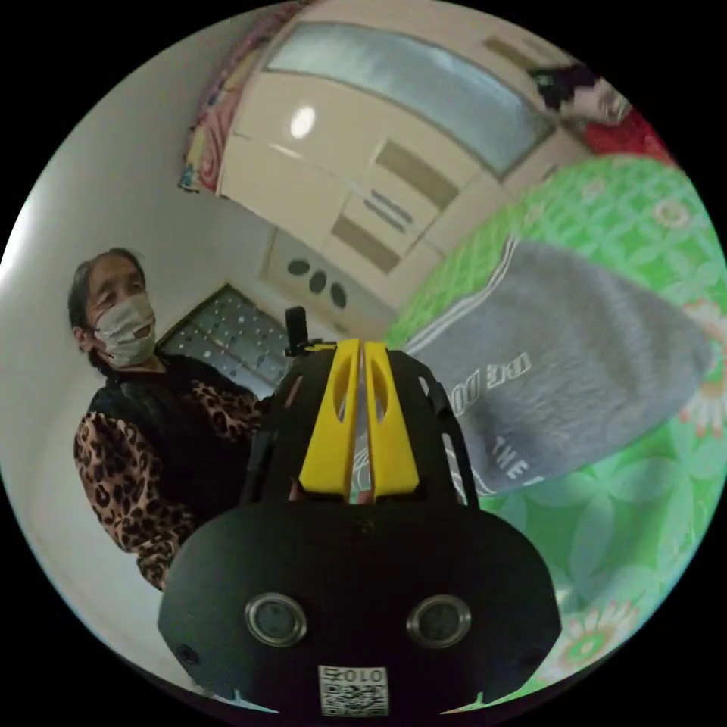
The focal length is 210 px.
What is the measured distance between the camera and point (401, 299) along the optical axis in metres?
1.306

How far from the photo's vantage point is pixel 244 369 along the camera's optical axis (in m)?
2.337

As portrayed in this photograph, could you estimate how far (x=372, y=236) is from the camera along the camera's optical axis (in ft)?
3.471

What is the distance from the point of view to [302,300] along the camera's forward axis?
8.693ft

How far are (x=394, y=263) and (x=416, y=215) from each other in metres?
0.307

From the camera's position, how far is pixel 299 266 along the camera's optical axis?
2262 mm

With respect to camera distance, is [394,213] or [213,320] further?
[213,320]

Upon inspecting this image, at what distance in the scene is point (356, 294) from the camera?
2.314 m

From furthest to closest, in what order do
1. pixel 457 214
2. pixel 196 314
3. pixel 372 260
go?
pixel 196 314
pixel 372 260
pixel 457 214

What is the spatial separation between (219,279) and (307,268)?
1445mm

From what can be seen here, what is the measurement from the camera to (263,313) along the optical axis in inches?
108.64

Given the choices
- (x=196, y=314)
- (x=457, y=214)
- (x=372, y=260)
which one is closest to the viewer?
(x=457, y=214)

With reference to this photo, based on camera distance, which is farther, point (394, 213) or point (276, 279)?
point (276, 279)

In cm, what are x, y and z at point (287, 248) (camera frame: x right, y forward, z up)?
(-84.3, 208.7, 139.0)

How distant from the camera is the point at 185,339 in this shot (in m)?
2.005

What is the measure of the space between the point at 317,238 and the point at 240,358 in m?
1.825

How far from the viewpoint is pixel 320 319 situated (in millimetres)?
2852

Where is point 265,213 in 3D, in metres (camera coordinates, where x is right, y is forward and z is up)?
(-0.650, 1.114, 1.057)

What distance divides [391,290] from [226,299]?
2453 millimetres

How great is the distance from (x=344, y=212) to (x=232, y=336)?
7.000 ft

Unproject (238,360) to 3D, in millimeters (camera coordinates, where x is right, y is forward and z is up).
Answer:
(-1494, 2332, 122)

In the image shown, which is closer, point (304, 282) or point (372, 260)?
point (372, 260)

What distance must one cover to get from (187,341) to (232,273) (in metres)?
1.199
